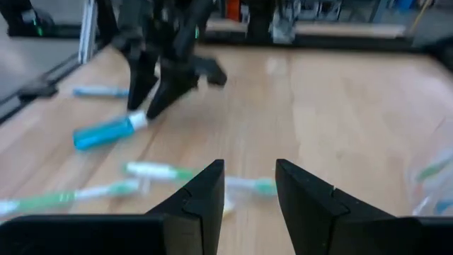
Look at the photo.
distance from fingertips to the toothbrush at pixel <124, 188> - 7 in
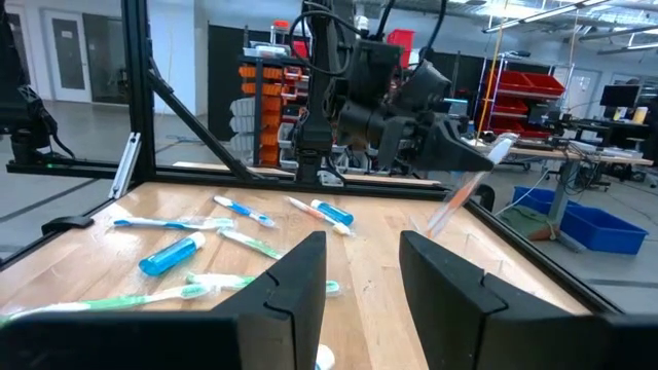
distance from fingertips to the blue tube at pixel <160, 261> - 15 in
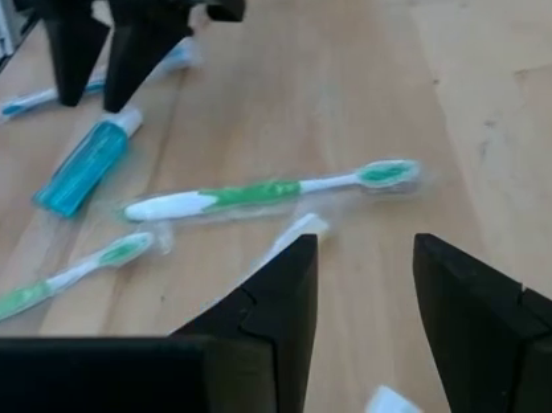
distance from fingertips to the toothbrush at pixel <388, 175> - 5 in
